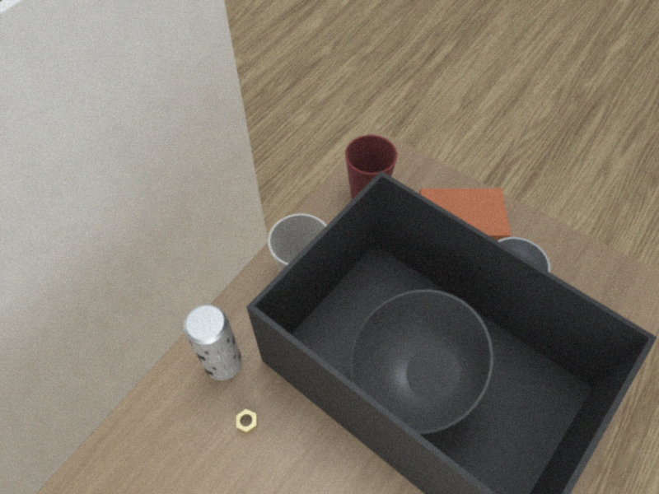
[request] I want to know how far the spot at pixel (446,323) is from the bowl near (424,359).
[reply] Approximately 2.2in.
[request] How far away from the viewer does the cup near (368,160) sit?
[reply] Approximately 36.4in.
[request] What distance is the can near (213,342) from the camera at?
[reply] Approximately 26.8in.
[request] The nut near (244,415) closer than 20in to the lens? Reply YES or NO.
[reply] NO.
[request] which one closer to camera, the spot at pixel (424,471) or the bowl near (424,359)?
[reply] The spot at pixel (424,471).
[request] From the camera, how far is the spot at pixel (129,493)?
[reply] Approximately 28.0in.
